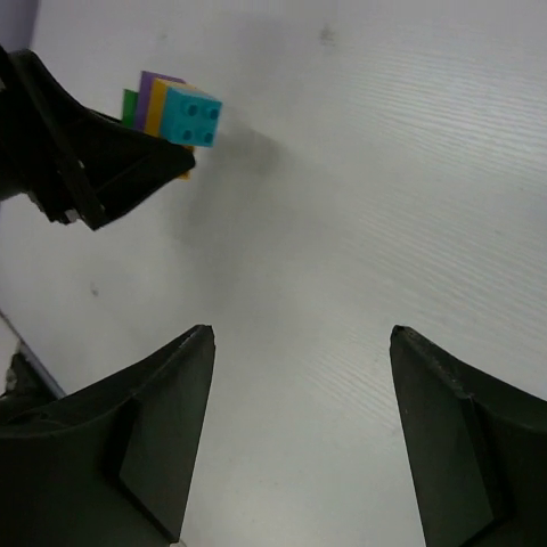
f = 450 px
- Sideways move to line up with the purple brick, please. Use inches. No need to be exact. Say it as you would aloud.
- four inches left
- Would the purple brick remain out ahead of the end effector after it moves 3 inches forward?
- yes
